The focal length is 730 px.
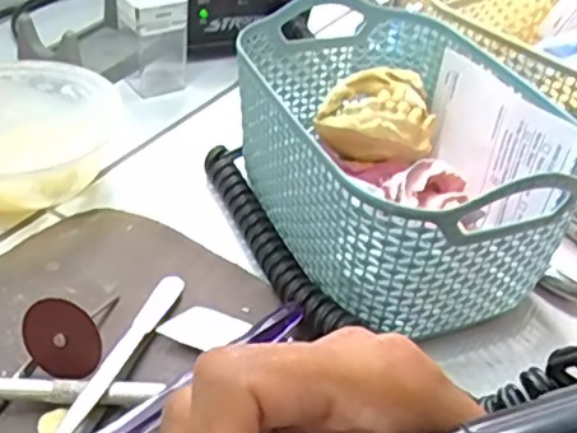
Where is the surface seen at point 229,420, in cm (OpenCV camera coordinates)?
(-1.3, 4.5, 15.8)

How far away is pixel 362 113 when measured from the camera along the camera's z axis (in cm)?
35.8

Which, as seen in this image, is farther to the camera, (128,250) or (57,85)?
(57,85)

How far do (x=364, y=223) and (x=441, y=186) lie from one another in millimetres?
97

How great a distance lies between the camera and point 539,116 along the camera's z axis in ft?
1.064

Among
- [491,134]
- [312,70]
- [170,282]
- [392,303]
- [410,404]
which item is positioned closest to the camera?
[410,404]

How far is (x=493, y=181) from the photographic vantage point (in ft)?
1.172

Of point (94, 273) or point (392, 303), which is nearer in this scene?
point (392, 303)

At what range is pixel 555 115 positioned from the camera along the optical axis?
1.045 feet

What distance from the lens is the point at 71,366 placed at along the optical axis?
0.909ft

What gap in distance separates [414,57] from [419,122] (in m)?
0.049

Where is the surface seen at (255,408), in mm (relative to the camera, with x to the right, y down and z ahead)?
(-7, 42, 160)

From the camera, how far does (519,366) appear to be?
31.6cm

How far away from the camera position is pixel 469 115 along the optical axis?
370 millimetres

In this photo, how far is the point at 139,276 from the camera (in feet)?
1.073

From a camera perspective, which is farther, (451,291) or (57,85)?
(57,85)

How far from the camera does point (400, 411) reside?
17.1 centimetres

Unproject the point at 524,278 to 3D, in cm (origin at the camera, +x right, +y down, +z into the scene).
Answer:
(10.1, 2.6, 31.2)

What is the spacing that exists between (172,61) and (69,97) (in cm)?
12.8

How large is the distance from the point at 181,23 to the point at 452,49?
0.166 m

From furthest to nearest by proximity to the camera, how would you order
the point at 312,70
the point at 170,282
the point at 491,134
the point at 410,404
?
the point at 312,70
the point at 491,134
the point at 170,282
the point at 410,404

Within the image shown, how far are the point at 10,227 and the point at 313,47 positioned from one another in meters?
0.180

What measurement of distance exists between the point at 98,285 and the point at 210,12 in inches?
9.15
